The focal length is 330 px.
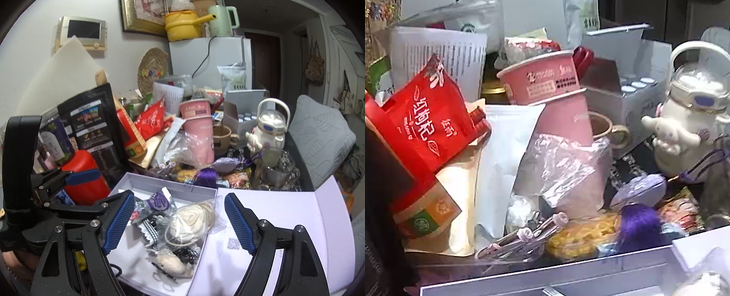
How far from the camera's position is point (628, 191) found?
314 millimetres

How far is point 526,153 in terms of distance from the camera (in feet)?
0.952

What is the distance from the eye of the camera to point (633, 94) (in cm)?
46.7

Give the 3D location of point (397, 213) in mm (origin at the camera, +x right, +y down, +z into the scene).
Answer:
(-116, 46, 228)

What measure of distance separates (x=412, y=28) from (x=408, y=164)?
0.235 m

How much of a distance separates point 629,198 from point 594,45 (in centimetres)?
24.9

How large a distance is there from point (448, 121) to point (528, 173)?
0.366ft

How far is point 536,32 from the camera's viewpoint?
31.34 inches

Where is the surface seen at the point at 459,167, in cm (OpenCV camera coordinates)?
(-8.7, 1.7, 31.5)

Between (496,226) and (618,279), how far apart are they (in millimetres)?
118

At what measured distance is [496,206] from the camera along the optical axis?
0.931 ft

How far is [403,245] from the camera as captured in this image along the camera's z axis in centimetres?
24.4

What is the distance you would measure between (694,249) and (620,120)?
0.794 ft

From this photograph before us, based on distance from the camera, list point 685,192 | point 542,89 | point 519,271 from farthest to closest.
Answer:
point 685,192 → point 542,89 → point 519,271

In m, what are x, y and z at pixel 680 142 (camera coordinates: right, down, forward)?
(0.168, -0.013, 0.390)

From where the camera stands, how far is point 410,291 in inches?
10.04

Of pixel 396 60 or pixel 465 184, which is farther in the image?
pixel 396 60

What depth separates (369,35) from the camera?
16.33 inches

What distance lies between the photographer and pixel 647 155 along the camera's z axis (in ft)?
1.659

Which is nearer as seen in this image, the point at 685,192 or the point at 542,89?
the point at 542,89

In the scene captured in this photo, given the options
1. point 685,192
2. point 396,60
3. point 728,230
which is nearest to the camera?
point 728,230

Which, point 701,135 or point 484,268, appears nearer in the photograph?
point 484,268

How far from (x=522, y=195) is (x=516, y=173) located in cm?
2.0
